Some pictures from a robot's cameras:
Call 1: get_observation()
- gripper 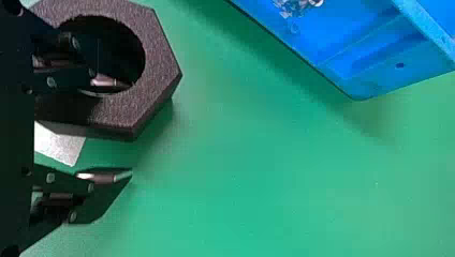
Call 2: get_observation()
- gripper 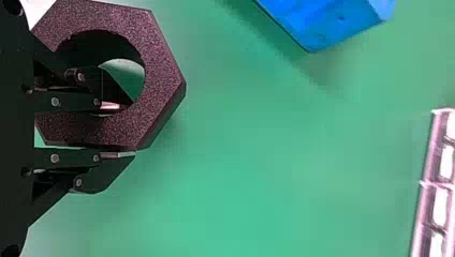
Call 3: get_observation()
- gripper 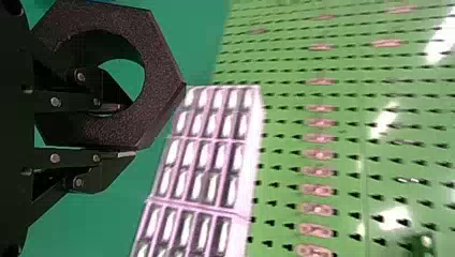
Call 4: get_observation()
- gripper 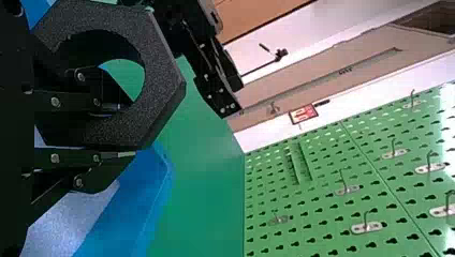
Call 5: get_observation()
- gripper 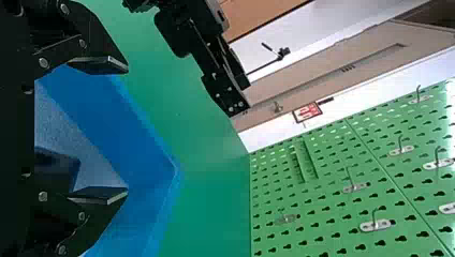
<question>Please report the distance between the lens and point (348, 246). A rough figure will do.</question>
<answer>about 25 inches</answer>
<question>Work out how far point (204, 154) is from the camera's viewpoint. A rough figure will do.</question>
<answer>about 30 inches</answer>
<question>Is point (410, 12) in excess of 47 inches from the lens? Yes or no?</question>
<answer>yes</answer>
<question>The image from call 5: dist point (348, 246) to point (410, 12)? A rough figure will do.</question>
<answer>about 95 inches</answer>
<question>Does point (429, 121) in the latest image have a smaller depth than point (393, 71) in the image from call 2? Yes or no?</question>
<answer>no</answer>
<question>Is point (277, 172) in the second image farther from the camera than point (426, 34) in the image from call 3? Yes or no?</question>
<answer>no</answer>
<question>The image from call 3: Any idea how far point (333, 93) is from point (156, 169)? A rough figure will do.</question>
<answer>about 22 inches</answer>
